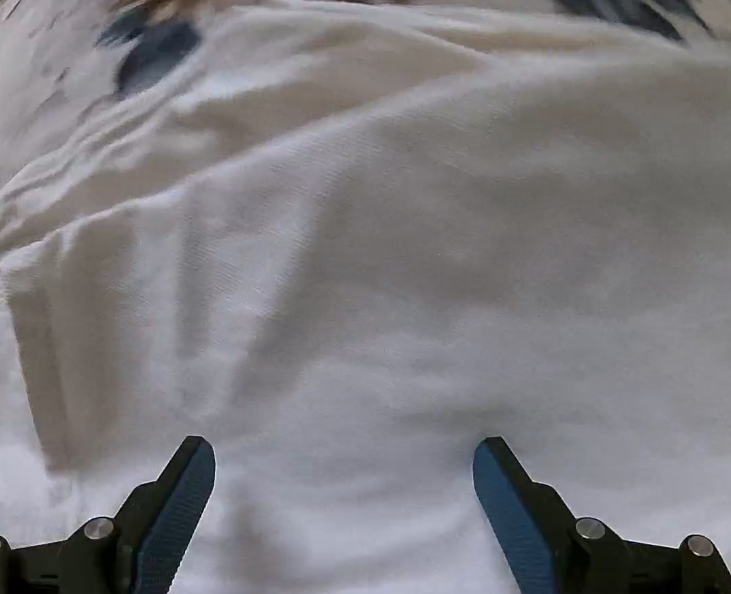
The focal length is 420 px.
is the camera less than 6 centimeters away from the surface at (439, 371)
[a] No
[b] Yes
Answer: a
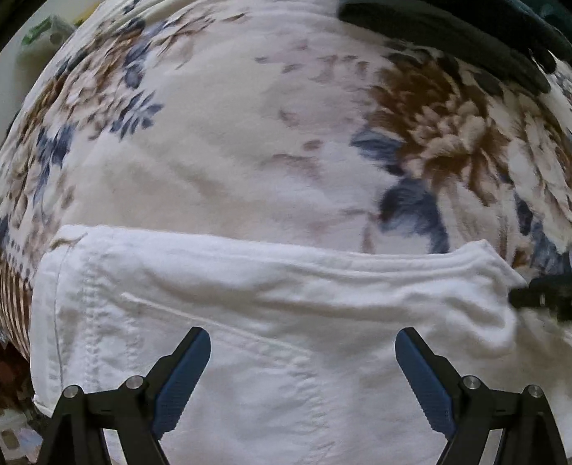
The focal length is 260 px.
is the camera less than 30 centimeters away from the surface at (138, 352)
[a] Yes
[b] No
Answer: a
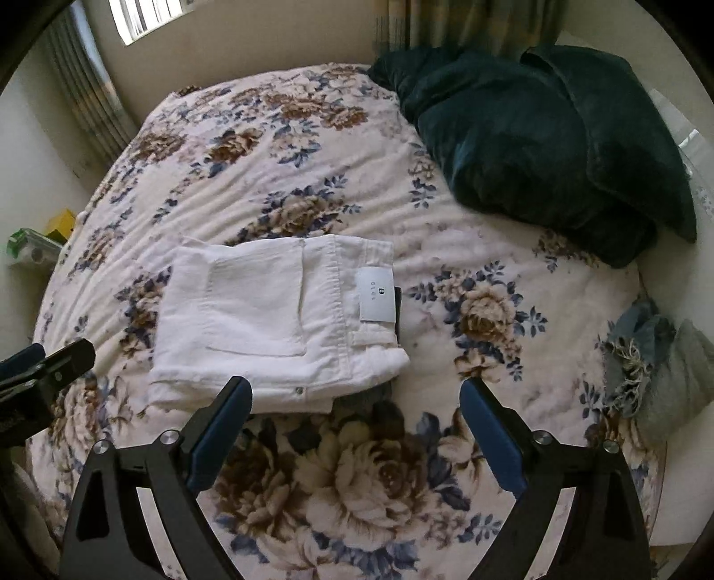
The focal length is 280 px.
is the camera less than 10 centimeters away from the surface at (193, 402)
[a] Yes
[b] No
Answer: b
